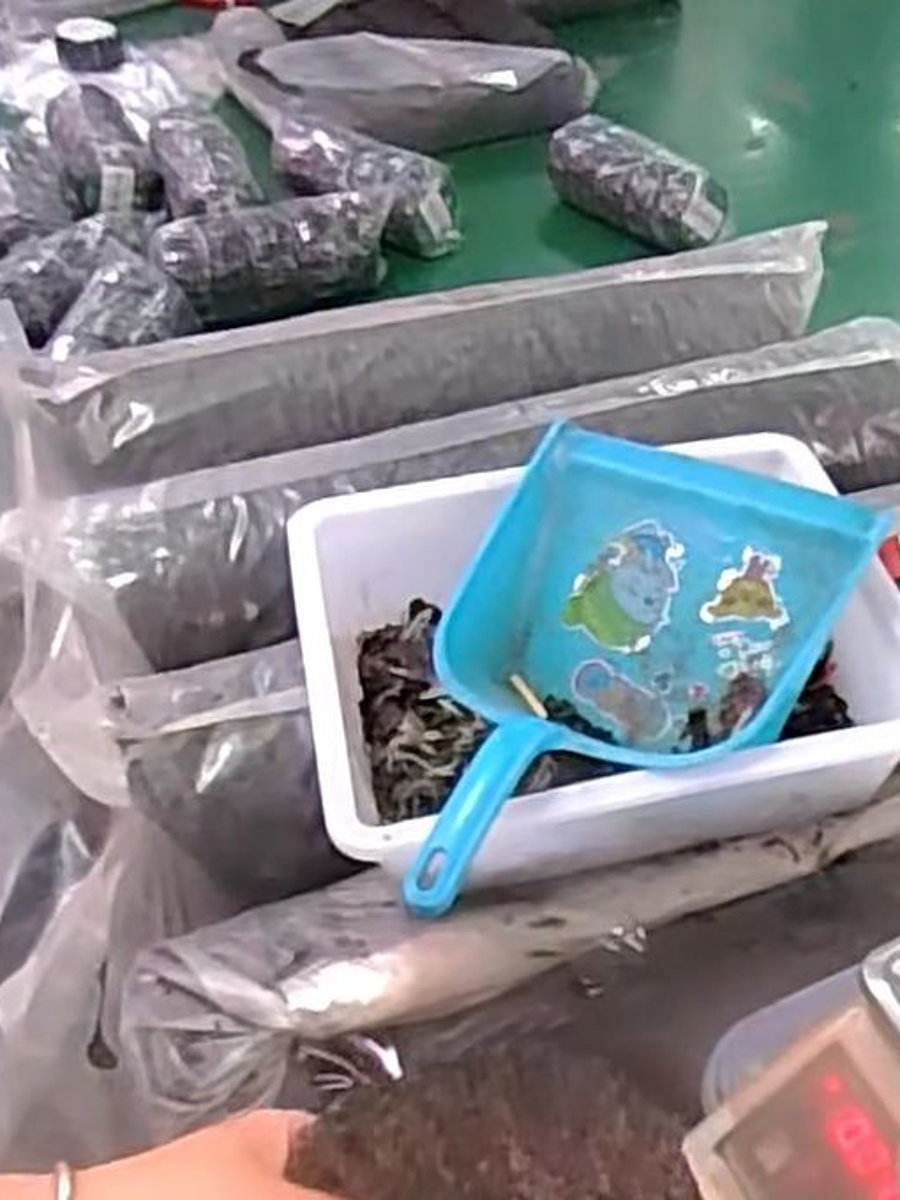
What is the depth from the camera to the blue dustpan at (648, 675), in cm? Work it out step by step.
Edges: (673, 452), (434, 915)
Real span across the line of sight ≈ 30.4 cm
Span in pixels = √((673 − 434)² + (915 − 452)²) = 521 px
Focal length ≈ 1230 px
Depth = focal length × real span / span in pixels = 1230 × 30.4 / 521 = 71.8 cm
